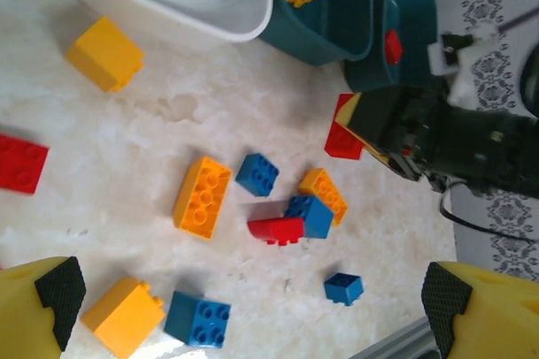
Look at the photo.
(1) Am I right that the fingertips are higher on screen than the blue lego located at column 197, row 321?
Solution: yes
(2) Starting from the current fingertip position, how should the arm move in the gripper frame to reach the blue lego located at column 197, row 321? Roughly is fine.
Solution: 4 cm left / 15 cm down / 10 cm forward
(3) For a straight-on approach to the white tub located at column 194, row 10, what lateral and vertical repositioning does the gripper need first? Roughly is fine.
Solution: 6 cm left / 5 cm up
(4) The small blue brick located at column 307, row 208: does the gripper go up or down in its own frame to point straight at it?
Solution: down
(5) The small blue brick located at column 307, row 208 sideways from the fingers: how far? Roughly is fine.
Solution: 6 cm right
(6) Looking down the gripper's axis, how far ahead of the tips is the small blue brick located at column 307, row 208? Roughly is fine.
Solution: approximately 23 cm
